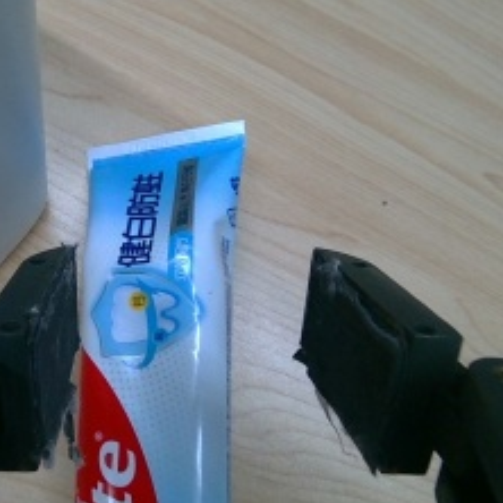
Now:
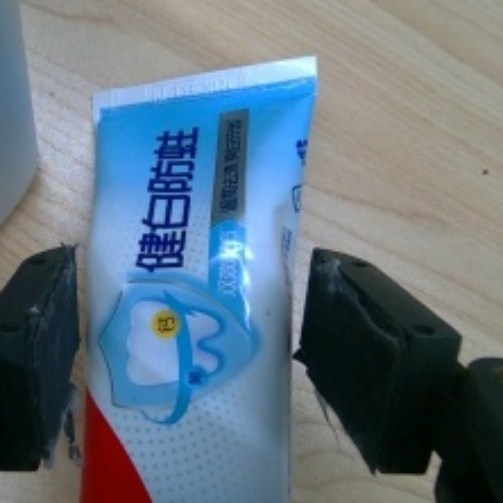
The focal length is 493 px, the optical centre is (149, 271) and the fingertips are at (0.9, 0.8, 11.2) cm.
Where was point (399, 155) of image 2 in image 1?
[318, 191]
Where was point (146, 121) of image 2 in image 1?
[125, 168]
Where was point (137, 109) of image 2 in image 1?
[118, 160]
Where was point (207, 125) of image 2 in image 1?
[169, 170]
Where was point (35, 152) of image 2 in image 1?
[45, 191]
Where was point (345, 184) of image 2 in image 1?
[277, 212]
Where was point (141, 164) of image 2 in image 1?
[122, 197]
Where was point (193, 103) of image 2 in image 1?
[159, 154]
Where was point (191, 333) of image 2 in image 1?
[156, 307]
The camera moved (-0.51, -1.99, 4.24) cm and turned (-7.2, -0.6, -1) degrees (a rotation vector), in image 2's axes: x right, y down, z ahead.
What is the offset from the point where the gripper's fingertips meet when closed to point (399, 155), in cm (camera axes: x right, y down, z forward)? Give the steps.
In image 1: (318, 191)
Lens distortion: small
With the camera's turn undone = (318, 191) rotated by (7.2, 0.6, 1) degrees = (331, 128)
Parallax in x = 331 - 399 = -68 px
Pixels from centre = 331 - 149 = 182 px
Depth = (focal length · move right - pixels from centre · move ahead) / parallax = (493 · (-0.51) - 182 · 4.24) / (-68) = (-251.43 - 771.68) / (-68) = -1023.11 / (-68) = 15.0 cm
Right of the camera = (x - centre x) · depth / focal length = (399 - 149) · 15.0 / 493 = 7.6 cm
Down from the camera = (y - centre y) · depth / focal length = (155 - 271) · 15.0 / 493 = -3.5 cm
Offset = (right, down, depth) - fingertips = (7.6, -3.5, 15.0) - (0.9, 0.8, 11.2) = (6.7, -4.3, 3.8) cm
Would the fingertips close on that exact spot? no
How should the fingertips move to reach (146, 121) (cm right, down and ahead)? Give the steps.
In image 1: (125, 168)
Lens distortion: small
With the camera's turn undone = (125, 168) rotated by (7.2, 0.6, 1) degrees = (132, 101)
Parallax in y = 101 - 121 = -20 px
Pixels from centre = 101 - 271 = -170 px
Depth = (focal length · move down - pixels from centre · move ahead) / parallax = (493 · (-1.99) - (-170) · 4.24) / (-20) = (-981.07 - (-720.8)) / (-20) = -260.27 / (-20) = 13.0 cm
Right of the camera = (x - centre x) · depth / focal length = (146 - 149) · 13.0 / 493 = -0.1 cm
Down from the camera = (y - centre y) · depth / focal length = (121 - 271) · 13.0 / 493 = -4.0 cm
Offset = (right, down, depth) - fingertips = (-0.1, -4.0, 13.0) - (0.9, 0.8, 11.2) = (-1.0, -4.8, 1.8) cm
Would the fingertips close on that exact spot? no
